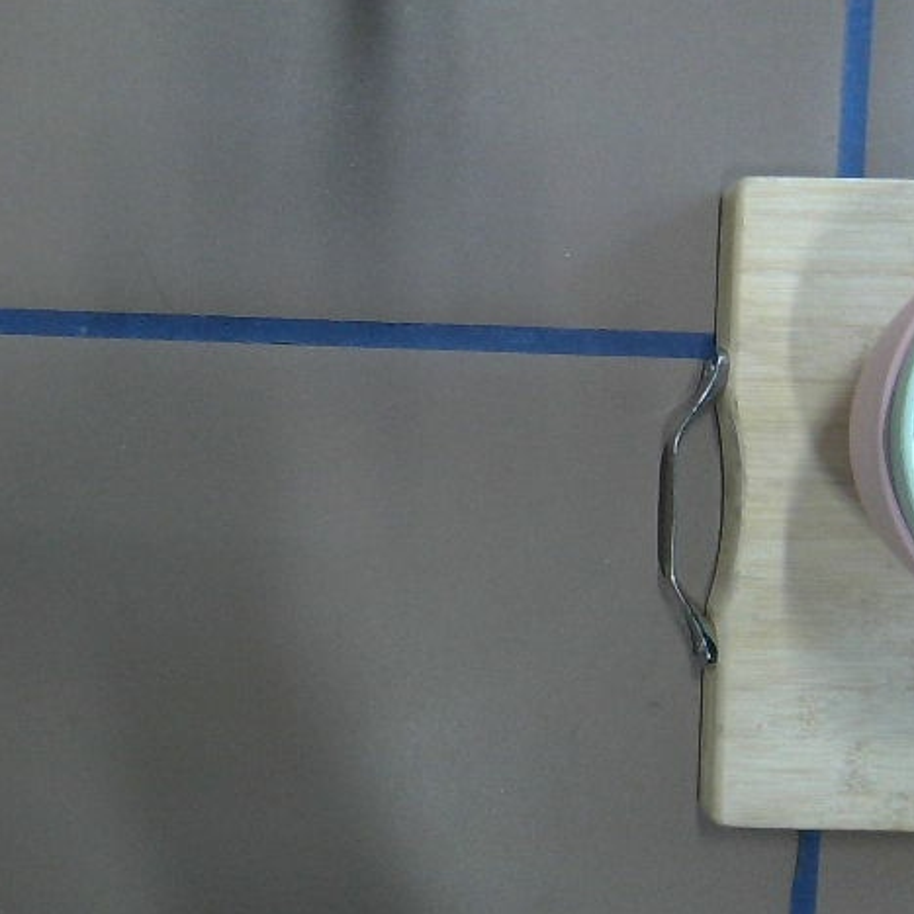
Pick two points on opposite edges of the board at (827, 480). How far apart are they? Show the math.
Physical size ≈ 23.7 cm
Edge pixels: (827, 181), (827, 826)
Size in pixels = 826 − 181 = 645 px
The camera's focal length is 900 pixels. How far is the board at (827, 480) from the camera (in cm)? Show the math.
Distance = focal length × physical size ÷ size in pixels = 900 × 23.7 ÷ 645 = 33.1 cm
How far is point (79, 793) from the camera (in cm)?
35.6
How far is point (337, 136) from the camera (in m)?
0.34
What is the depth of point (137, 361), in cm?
34.9
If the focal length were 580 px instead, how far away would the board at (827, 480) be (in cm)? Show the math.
Distance = focal length × physical size ÷ size in pixels = 580 × 23.7 ÷ 645 = 21.3 cm
